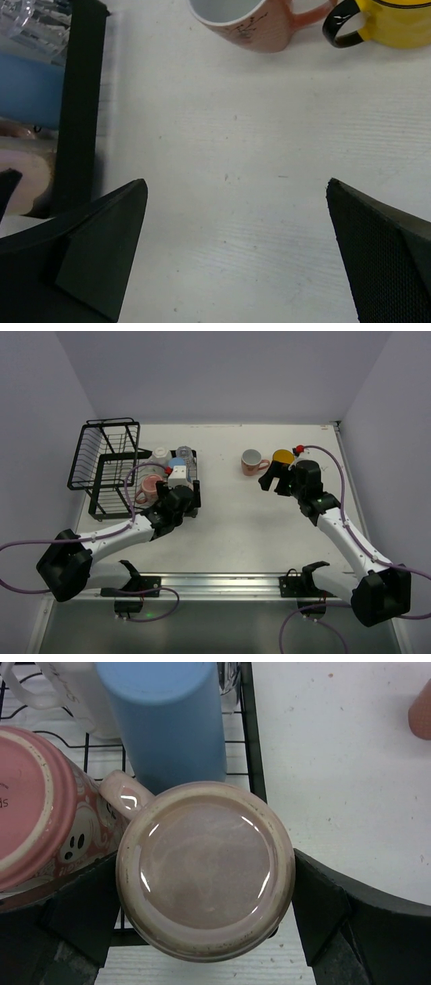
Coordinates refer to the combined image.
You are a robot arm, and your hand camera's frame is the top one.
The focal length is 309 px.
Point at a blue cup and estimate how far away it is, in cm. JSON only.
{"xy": [16, 88], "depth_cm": 33.0}
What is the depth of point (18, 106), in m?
0.340
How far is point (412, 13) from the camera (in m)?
0.202
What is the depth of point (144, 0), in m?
0.407
